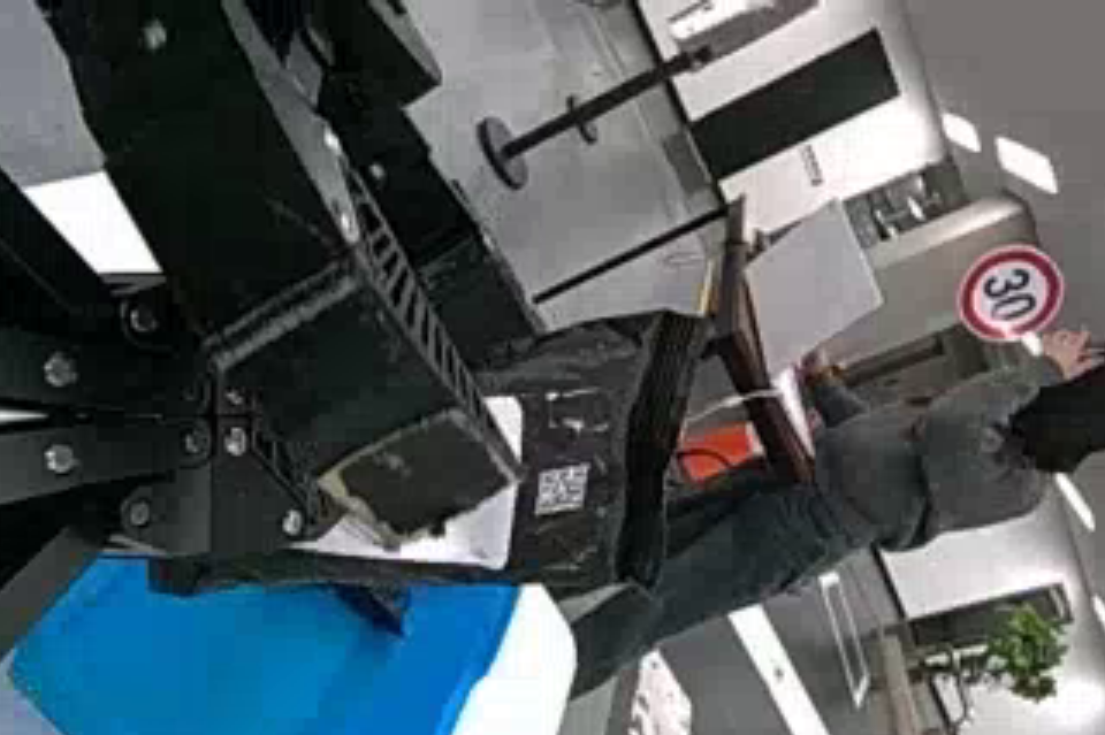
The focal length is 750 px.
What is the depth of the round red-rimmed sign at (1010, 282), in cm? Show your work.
True size ~ 44.8 cm
Edges: (1010, 246), (1010, 339)
Size in the image = 339 - 246 = 93 px
Depth = focal length * true size / size in the image = 750 * 44.8 / 93 = 361.3 cm
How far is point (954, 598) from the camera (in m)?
7.466
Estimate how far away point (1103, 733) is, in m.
7.068
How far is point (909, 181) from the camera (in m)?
6.984
